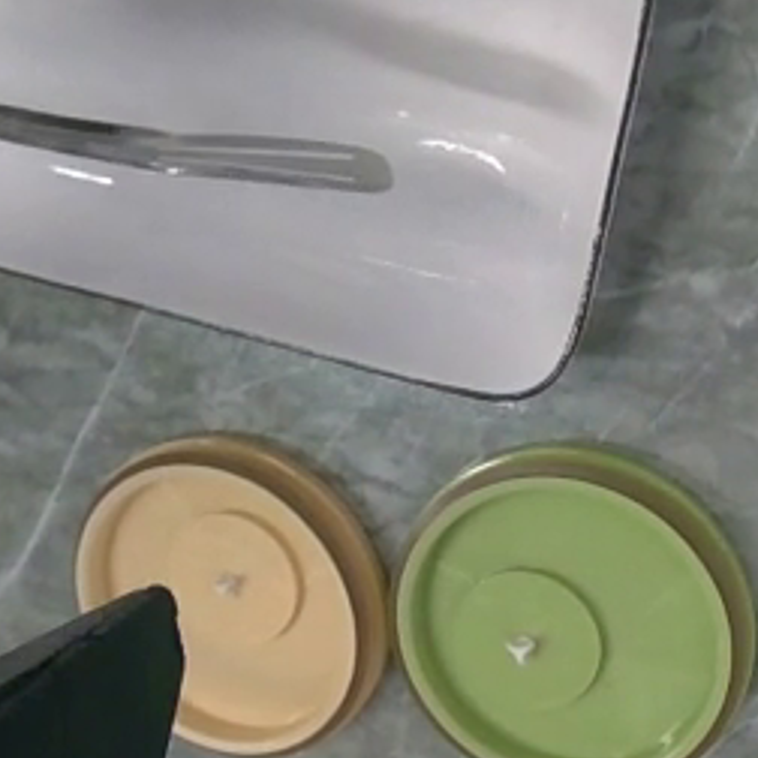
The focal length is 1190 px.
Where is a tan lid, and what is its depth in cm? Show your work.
Position in the image: (266, 560)
Opposite edges: (139, 457), (340, 721)
Span in the image = sqrt((340 - 139)^2 + (721 - 457)^2) = 332 px
Real span: about 10.8 cm
Depth = focal length * real span / span in the image = 1190 * 10.8 / 332 = 38.7 cm
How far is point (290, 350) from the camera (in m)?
0.338
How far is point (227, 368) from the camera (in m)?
0.379
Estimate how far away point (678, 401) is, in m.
0.341
